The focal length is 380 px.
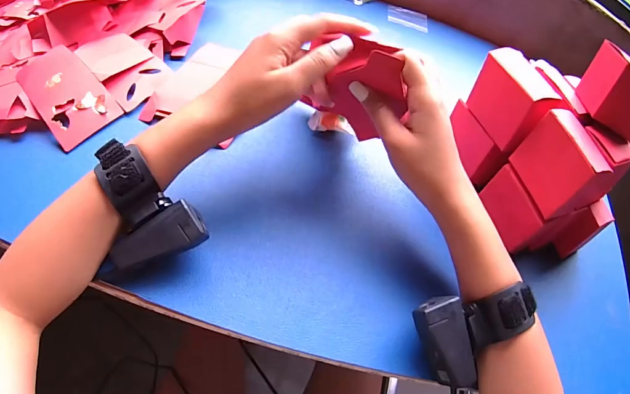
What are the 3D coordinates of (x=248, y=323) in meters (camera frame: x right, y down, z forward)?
(-0.049, 0.093, 0.268)

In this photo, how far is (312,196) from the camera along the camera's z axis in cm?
34.7

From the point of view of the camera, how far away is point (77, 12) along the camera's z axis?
0.395m

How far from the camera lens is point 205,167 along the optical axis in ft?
1.116

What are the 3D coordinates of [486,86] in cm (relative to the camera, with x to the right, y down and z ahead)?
(16.2, -10.6, 32.2)

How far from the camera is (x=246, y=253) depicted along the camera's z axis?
0.988 ft

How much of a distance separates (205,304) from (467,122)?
30.2 centimetres

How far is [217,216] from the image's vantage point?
1.032 feet

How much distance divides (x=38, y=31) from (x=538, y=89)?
1.910 feet

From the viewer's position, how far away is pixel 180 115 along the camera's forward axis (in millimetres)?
246

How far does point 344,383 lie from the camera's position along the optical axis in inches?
19.21

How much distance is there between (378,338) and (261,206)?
0.149m

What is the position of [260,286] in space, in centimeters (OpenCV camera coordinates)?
(-4.2, 6.9, 28.6)

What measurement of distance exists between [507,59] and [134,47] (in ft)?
1.315

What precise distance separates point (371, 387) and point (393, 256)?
1.063ft

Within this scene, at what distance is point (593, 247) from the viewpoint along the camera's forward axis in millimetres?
388

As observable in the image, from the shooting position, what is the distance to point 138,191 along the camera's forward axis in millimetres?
241

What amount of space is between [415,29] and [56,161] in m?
0.550
